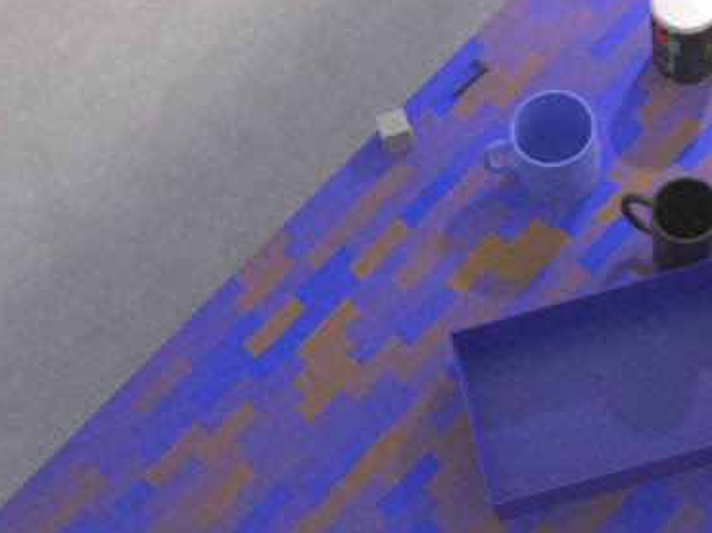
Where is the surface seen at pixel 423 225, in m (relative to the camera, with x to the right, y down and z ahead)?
(0.071, -0.043, 1.514)

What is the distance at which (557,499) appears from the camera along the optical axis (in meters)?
1.34

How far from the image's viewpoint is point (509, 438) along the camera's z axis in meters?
1.40

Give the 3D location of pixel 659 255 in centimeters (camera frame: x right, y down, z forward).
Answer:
(29.6, -1.1, 139.1)

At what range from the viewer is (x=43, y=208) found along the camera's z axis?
176.8cm

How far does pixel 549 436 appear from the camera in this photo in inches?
54.84

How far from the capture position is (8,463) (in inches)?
81.44

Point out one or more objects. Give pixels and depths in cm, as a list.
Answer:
- can [688,25]: 141.2 cm
- mug [551,140]: 151.4 cm

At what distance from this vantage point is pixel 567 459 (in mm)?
1380

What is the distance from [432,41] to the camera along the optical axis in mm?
2184

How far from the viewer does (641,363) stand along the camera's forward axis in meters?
1.40
